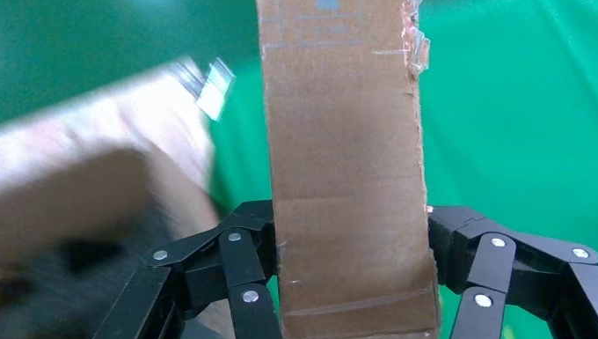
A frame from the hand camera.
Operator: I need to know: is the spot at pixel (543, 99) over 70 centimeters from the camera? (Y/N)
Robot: N
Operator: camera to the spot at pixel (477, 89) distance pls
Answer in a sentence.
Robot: From the lens, the spot at pixel (477, 89) is about 50.8 centimeters away.
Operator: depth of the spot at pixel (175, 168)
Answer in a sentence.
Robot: Relative to the camera, the spot at pixel (175, 168) sits at a depth of 46.1 centimeters.
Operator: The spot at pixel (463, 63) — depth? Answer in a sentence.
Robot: The depth of the spot at pixel (463, 63) is 51.1 centimeters.
